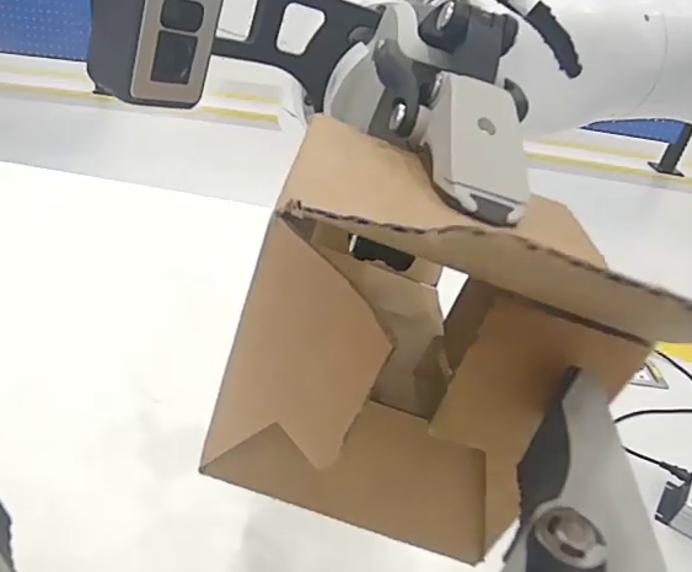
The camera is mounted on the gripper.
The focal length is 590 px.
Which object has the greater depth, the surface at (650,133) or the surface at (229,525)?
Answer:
The surface at (650,133) sits farther back.
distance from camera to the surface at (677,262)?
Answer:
Close to 237.3 centimetres.
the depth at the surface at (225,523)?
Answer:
Roughly 31.7 centimetres from the viewpoint.
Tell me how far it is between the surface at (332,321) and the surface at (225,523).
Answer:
Looks like 23.9 centimetres.
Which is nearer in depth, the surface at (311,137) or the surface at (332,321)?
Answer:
The surface at (332,321) is closest.
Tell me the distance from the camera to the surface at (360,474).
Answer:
It's about 14.7 centimetres away.
